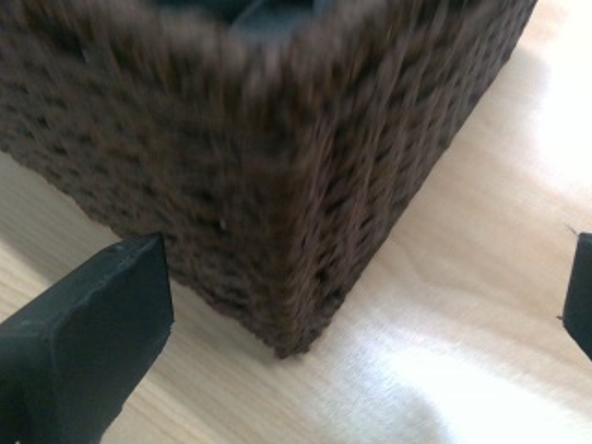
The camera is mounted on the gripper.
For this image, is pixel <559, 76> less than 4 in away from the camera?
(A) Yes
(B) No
(B)
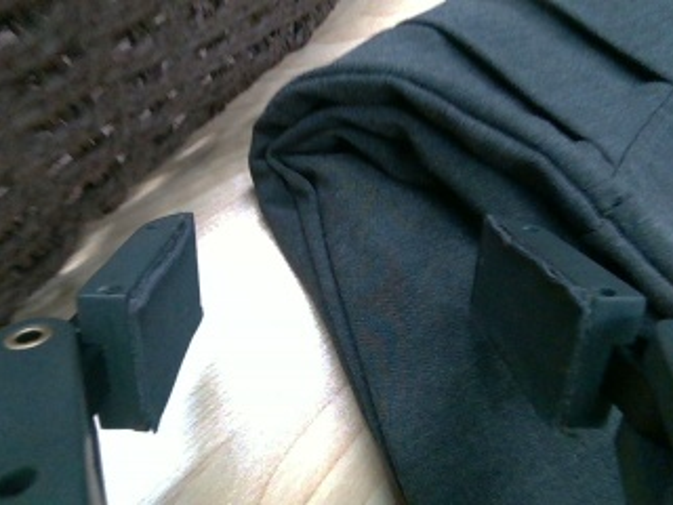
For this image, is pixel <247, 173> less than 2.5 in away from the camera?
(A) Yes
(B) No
(B)
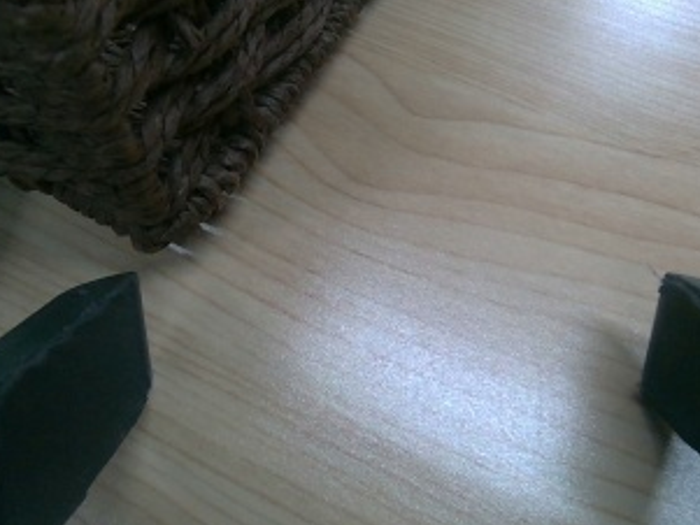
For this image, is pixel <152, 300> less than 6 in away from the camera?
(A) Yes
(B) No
(A)
